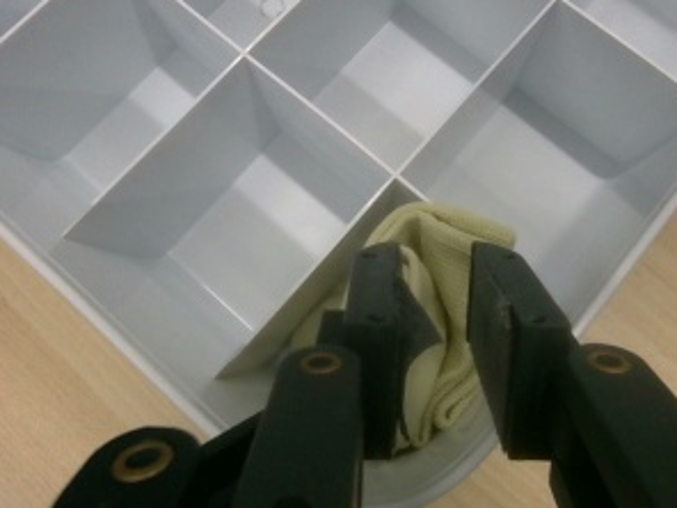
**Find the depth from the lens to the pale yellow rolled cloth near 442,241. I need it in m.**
0.123 m

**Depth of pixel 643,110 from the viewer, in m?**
0.158 m

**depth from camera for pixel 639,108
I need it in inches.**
6.2 in

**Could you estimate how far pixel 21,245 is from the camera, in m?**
0.126 m

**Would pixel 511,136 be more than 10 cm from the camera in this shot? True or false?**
true

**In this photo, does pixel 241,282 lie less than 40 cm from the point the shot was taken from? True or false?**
true

